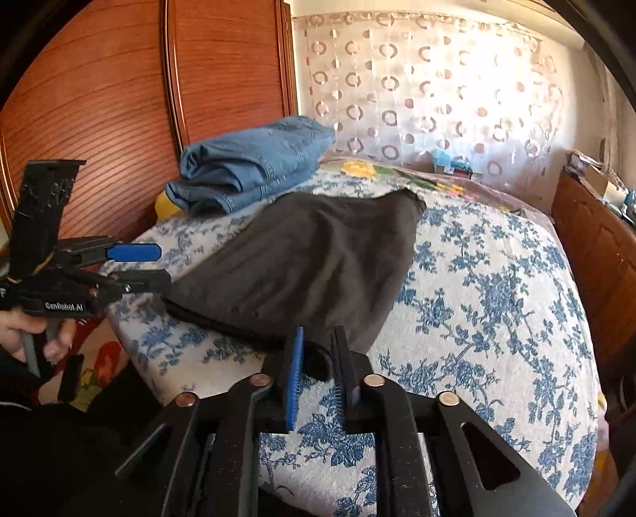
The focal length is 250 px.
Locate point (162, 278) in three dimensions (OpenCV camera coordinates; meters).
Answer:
(-0.125, 0.006, 0.172)

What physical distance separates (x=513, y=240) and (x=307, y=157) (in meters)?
0.381

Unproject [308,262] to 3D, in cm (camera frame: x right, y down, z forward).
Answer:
(-0.9, -0.9, 25.0)

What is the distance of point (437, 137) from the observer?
1641mm

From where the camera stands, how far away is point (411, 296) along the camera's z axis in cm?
22.6

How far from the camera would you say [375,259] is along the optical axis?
23.9 centimetres

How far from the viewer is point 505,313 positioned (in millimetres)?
195

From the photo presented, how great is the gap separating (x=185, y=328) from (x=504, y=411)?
11.32 inches

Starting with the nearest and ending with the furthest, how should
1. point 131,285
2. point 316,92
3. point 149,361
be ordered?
point 131,285
point 149,361
point 316,92

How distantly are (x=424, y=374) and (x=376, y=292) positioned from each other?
81 millimetres

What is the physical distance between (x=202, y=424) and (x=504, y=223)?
46.5 cm

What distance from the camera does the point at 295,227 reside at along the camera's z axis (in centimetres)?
31.0

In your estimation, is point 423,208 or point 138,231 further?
point 138,231

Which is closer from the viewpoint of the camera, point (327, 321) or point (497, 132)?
point (327, 321)

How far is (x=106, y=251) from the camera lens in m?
0.181

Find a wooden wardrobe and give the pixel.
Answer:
(99, 119)

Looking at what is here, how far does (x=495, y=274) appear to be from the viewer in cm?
23.8

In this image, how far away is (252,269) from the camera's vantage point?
24.8 cm
